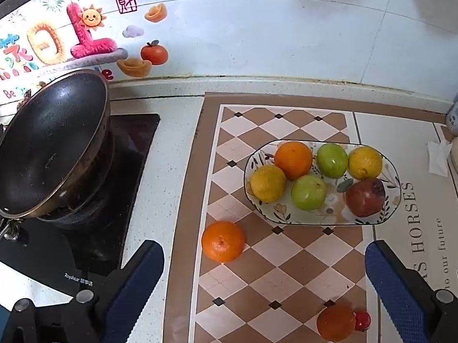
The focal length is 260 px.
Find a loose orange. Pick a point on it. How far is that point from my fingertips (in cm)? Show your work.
Where the fingertips would meet: pixel (262, 235), depth ≈ 13.1 cm
Loose orange: pixel (223, 241), depth ≈ 34.6 cm
Forward = object depth - fingertip depth = 34.6 - 13.1 = 21.5 cm
Right of the fingertips ≈ -5.5 cm
Down from the fingertips ≈ 6.7 cm
Total distance = sqrt(forward^2 + right^2 + down^2) = sqrt(21.5^2 + (-5.5)^2 + 6.7^2) = 23.2 cm
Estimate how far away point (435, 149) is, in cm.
46.9
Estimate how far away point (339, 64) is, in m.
0.488
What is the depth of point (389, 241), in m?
0.393
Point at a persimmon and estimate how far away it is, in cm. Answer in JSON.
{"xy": [335, 321], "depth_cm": 28.9}
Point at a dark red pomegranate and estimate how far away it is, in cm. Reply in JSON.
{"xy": [366, 197], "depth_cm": 36.3}
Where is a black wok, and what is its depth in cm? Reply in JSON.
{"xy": [47, 152], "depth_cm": 39.4}
